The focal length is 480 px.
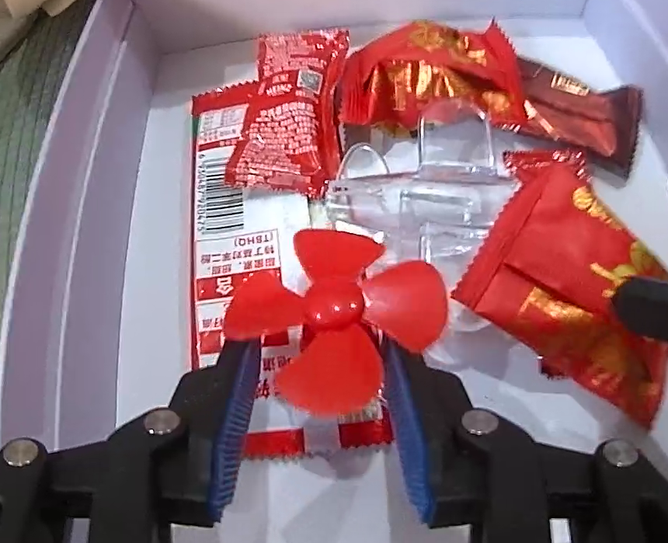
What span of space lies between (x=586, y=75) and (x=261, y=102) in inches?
5.65

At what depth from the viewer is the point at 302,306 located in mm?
123

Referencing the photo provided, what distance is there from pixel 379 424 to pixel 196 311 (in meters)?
0.07

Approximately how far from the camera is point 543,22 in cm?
19.3

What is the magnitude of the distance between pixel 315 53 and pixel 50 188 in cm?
10.9

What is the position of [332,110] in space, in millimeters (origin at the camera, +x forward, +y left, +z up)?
(157, 0, 55)

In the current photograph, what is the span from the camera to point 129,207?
166 millimetres

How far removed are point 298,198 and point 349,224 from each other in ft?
0.06

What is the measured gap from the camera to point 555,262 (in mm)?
120

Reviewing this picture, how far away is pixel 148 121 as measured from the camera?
0.18 meters

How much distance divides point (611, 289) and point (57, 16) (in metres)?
0.32

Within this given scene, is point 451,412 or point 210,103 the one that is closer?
point 451,412

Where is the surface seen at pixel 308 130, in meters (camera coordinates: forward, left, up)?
(0.155, 0.008, 0.047)

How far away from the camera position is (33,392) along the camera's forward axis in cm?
10.1

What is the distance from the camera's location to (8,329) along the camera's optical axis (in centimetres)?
9.6

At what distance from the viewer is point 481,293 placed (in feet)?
0.40

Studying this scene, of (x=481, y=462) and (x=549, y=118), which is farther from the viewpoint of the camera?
(x=549, y=118)

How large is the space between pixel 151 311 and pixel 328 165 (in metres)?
0.08

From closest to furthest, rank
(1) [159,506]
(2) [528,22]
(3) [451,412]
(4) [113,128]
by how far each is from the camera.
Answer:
(1) [159,506] → (3) [451,412] → (4) [113,128] → (2) [528,22]

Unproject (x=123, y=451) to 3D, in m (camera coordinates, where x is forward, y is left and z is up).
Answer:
(0.071, 0.035, -0.031)

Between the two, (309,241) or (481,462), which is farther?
(309,241)

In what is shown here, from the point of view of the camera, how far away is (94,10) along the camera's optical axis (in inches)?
5.54

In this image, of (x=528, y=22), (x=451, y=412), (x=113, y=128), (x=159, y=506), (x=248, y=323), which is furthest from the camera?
(x=528, y=22)
